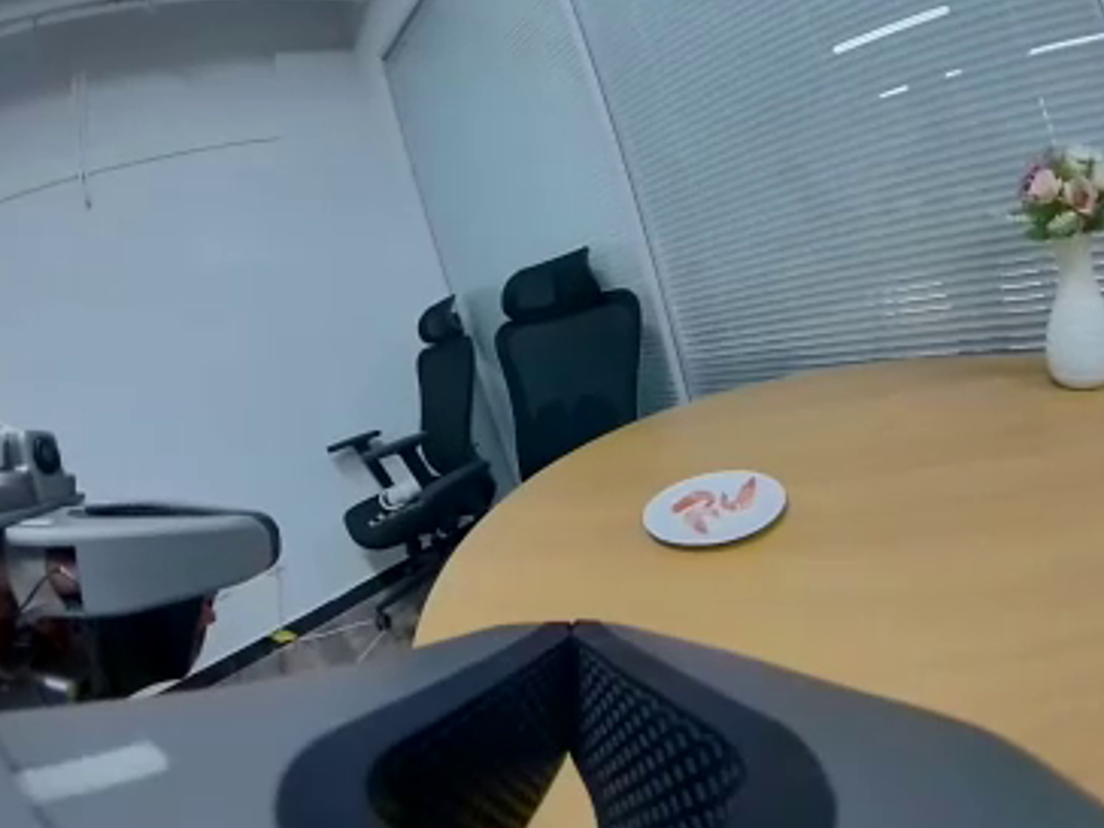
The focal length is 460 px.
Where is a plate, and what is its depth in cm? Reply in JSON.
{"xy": [711, 514], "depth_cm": 46.3}
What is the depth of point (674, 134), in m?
0.982
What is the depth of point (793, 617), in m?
0.296
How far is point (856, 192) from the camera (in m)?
0.751
